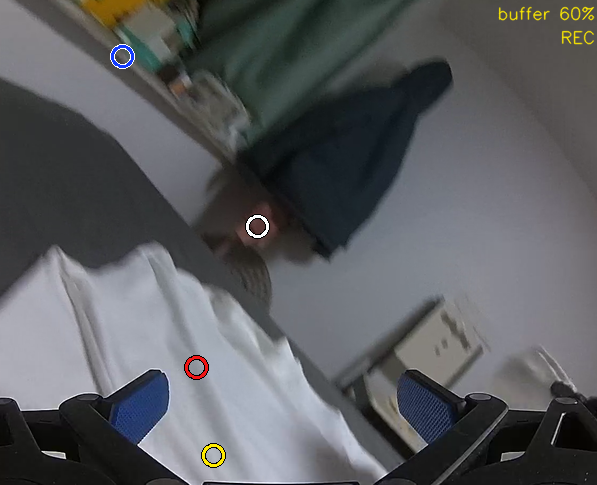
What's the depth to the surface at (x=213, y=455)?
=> 25cm
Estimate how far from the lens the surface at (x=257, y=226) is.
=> 160cm
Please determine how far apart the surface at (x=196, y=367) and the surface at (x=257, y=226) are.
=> 129cm
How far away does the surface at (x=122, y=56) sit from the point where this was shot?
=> 66cm
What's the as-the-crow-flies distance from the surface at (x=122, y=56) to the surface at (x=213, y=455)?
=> 71cm
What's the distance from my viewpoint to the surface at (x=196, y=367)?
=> 33cm
